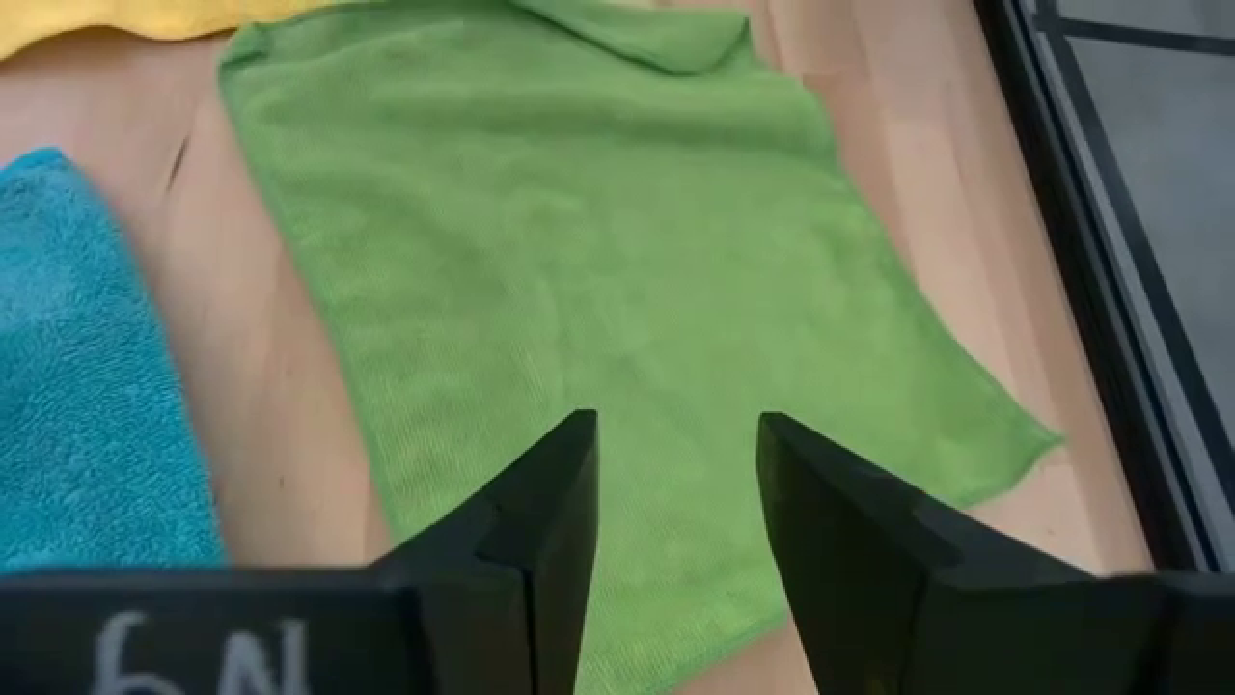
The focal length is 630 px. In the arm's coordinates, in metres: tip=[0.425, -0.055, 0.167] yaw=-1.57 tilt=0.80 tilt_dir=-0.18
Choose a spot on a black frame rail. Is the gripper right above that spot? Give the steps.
Black frame rail: at (1081, 290)
Where the gripper would land: (570, 555)
Error right in the picture ≈ 0.293 m
Error up in the picture ≈ 0.154 m
Picture right, in the arm's axes = (cos(yaw), sin(yaw)) = (cos(-1.57), sin(-1.57)) = (0.001, -1.000)
Picture up, in the arm's axes = (-sin(yaw), cos(yaw)) = (1.000, 0.001)
Move = error right · picture right + error up · picture up = 0.293 · (0.001, -1.000) + 0.154 · (1.000, 0.001) = (0.154, -0.293) m
New position = tip + move = (0.425, -0.055) + (0.154, -0.293) = (0.579, -0.348) m
Length of the move = √(0.154² + (-0.293)²) = 0.331 m
Lined up (within 0.02 m)? 0.331 ≥ 0.02, so no
